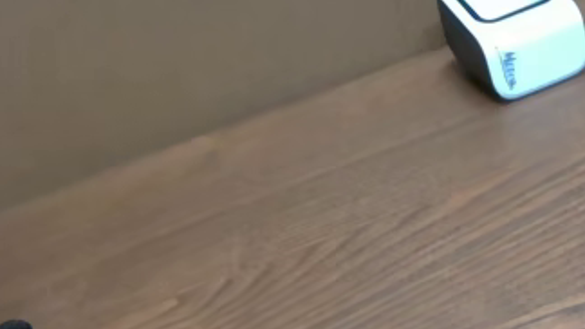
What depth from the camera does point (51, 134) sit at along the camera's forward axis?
64.1 cm

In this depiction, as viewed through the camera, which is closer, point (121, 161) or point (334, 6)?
point (334, 6)

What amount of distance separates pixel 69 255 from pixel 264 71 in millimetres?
263

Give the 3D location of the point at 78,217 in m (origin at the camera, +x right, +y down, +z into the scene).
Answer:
(-0.200, 0.050, 0.571)

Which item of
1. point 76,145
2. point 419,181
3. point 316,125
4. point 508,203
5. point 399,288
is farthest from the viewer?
point 76,145

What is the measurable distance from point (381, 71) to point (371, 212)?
247mm

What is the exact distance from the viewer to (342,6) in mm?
604

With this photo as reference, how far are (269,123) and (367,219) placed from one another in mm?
219

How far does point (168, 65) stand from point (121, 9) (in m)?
0.07

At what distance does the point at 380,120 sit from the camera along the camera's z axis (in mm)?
533

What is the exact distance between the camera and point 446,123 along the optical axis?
1.596 ft

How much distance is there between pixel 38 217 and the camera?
60.2cm

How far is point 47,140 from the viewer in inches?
25.37

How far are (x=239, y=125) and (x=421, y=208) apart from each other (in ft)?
0.90

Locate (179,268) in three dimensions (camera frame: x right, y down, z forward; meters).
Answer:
(-0.082, 0.076, 0.444)

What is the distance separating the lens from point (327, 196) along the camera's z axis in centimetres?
45.8

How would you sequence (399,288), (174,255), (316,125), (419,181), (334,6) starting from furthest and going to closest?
(334,6), (316,125), (174,255), (419,181), (399,288)

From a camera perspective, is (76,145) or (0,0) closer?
(0,0)

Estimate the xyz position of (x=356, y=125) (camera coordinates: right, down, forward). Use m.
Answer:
(0.060, -0.036, 0.538)

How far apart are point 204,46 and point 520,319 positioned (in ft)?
1.41

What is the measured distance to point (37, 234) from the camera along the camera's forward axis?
1.877ft

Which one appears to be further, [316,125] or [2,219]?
[2,219]

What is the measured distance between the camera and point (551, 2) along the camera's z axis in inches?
18.35
